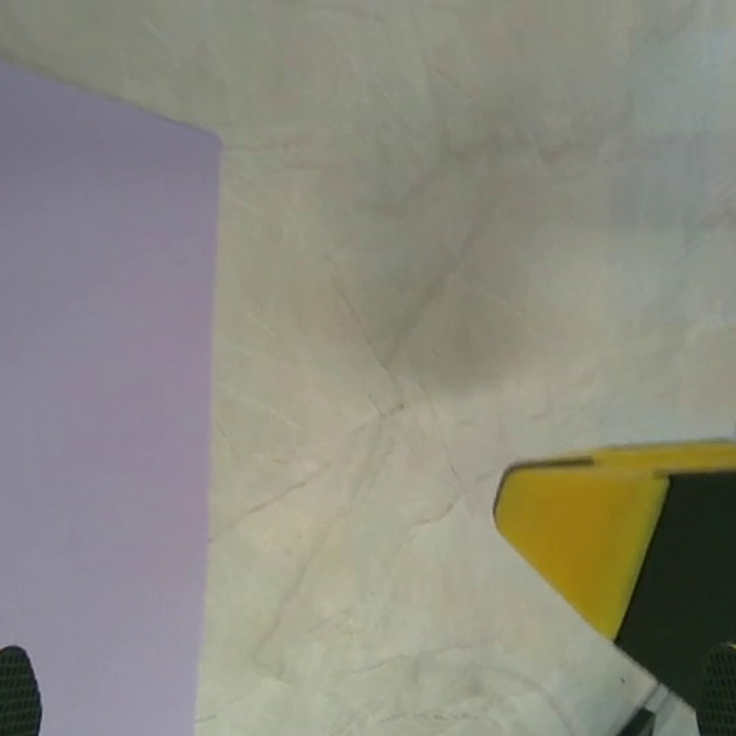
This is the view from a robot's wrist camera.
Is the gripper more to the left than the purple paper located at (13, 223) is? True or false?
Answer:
false
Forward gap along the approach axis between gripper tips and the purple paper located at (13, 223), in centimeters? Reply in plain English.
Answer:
Along the tool axis, the purple paper located at (13, 223) sits beyond the tool tip by 5.9 centimeters.
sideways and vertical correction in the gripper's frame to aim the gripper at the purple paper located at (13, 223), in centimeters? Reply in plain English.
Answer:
In the gripper's frame, pointing the fingers straight at the purple paper located at (13, 223) calls for a shift of 6.3 centimeters left and 5.1 centimeters up.
